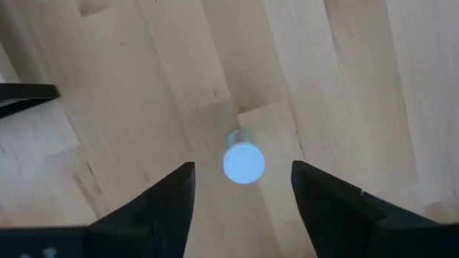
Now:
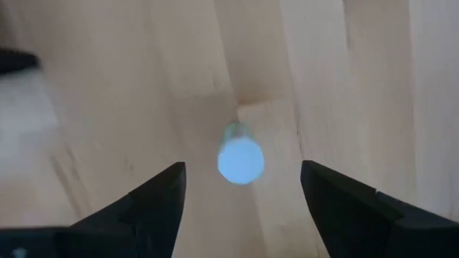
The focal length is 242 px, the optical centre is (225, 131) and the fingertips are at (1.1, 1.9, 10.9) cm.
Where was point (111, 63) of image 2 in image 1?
[121, 86]
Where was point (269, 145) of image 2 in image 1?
[270, 146]
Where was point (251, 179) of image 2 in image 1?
[255, 179]
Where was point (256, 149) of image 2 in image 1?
[257, 152]
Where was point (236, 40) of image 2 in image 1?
[231, 53]
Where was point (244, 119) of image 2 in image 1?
[245, 124]
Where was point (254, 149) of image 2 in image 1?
[254, 152]
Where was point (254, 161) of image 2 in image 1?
[256, 162]
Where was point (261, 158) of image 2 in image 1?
[262, 160]
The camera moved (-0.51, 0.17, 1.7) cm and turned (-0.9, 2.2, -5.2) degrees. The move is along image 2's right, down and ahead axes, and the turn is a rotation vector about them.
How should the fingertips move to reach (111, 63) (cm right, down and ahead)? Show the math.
Same point in image 1: (121, 86)
Lens distortion: small
Corrected for the turn = (121, 86) rotated by (0.9, -2.2, 5.2) degrees = (114, 71)
Disparity in y = 71 - 63 = 8 px, too small to triangulate
Depth by eye ≈ 18.3 cm
Right of the camera = (x - centre x) · depth / focal length = (111 - 225) · 18.3 / 242 = -8.6 cm
Down from the camera = (y - centre y) · depth / focal length = (63 - 131) · 18.3 / 242 = -5.1 cm
Offset = (right, down, depth) - fingertips = (-8.6, -5.1, 18.3) - (1.1, 1.9, 10.9) = (-9.7, -7.0, 7.4) cm
If I closed now, would that point be between the fingertips? no
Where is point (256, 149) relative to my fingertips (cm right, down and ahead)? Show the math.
Same point in image 1: (257, 152)
Lens distortion: small, but the point shifts too little to triangulate reliably
Depth by eye ≈ 13.2 cm
Right of the camera = (x - centre x) · depth / focal length = (256 - 225) · 13.2 / 242 = 1.7 cm
Down from the camera = (y - centre y) · depth / focal length = (149 - 131) · 13.2 / 242 = 1.0 cm
Offset = (right, down, depth) - fingertips = (1.7, 1.0, 13.2) - (1.1, 1.9, 10.9) = (0.6, -0.9, 2.3) cm
If I closed now, would that point be between the fingertips? no
